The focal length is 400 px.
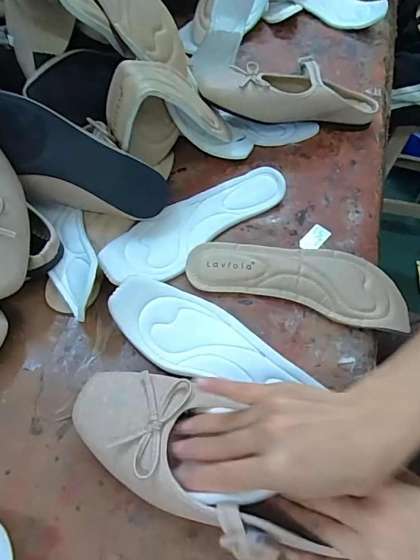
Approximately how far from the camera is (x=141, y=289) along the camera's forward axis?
0.383 m

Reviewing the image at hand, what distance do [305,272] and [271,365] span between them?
4.00 inches

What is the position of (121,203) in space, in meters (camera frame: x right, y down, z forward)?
(-0.092, -0.080, 0.416)

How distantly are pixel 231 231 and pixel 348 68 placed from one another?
1.244 feet

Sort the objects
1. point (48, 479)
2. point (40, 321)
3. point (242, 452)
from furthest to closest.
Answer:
point (40, 321) → point (48, 479) → point (242, 452)

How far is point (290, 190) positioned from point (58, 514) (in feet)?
1.275

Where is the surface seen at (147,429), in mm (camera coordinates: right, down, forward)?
(-46, 110, 305)

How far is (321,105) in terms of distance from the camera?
0.492m

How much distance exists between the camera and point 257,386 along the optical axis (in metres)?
0.301

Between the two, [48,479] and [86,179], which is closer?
[48,479]

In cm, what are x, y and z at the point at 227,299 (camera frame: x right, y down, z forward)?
(1.8, 1.9, 40.7)

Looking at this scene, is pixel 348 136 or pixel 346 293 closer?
pixel 346 293

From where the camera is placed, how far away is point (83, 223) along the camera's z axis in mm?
433

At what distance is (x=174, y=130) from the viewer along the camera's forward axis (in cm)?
47.4

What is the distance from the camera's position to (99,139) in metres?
0.411

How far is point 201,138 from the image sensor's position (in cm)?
47.8

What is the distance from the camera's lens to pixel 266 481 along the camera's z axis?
10.42 inches

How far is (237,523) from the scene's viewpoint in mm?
268

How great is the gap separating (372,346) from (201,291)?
17.3cm

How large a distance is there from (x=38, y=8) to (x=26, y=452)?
43.0cm

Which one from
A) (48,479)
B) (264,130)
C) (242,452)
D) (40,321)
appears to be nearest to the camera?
(242,452)

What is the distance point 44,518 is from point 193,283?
0.741 ft
